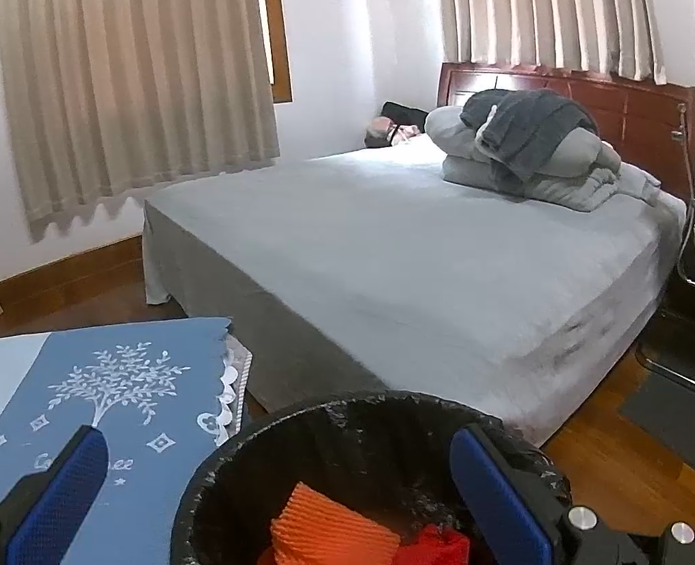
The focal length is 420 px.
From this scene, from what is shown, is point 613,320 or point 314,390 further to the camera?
point 613,320

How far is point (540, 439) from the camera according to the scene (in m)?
0.792

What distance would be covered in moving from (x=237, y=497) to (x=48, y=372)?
0.380 m

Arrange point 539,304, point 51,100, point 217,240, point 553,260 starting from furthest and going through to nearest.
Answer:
point 51,100, point 217,240, point 553,260, point 539,304

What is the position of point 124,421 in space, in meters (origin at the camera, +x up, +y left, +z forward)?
(-0.164, 0.262, 0.427)

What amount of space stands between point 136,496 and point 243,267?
0.717 meters

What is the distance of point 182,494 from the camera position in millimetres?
338

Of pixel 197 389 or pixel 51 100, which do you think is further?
pixel 51 100

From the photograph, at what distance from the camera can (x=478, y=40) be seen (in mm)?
2266

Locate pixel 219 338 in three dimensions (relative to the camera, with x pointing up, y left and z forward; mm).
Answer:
(-82, 186, 587)

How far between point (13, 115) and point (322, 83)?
1966 mm

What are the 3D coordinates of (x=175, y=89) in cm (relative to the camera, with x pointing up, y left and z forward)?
(109.1, 90.1, 199.5)

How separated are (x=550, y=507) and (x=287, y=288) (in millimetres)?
808

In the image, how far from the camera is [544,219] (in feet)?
3.900

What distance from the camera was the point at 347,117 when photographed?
9.457 feet

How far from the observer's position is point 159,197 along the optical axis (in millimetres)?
1681

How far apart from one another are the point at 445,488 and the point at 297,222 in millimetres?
903

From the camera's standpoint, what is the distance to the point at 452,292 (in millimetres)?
770

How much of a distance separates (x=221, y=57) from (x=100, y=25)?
72.9 cm

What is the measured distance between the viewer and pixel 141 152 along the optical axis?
2.000 metres

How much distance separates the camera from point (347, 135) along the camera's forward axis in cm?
293.2

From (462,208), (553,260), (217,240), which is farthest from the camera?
(462,208)

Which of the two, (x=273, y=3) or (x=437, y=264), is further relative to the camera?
(x=273, y=3)
